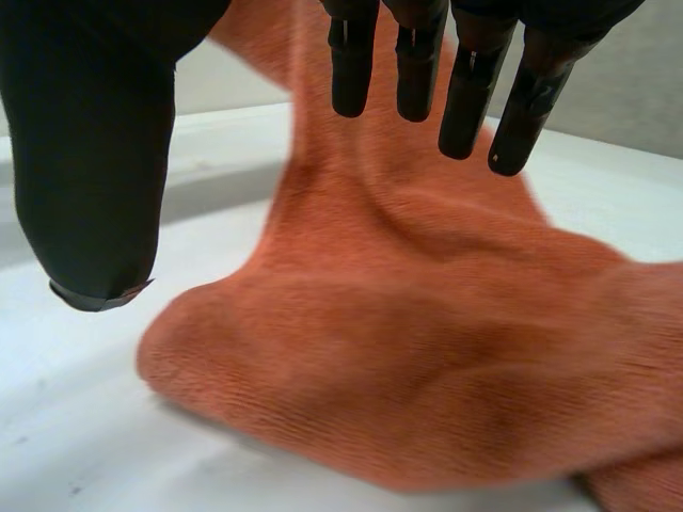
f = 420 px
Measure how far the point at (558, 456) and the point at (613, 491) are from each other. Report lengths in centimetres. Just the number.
2.2

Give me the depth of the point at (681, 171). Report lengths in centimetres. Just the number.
53.9

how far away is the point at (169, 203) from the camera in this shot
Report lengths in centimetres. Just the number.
39.7

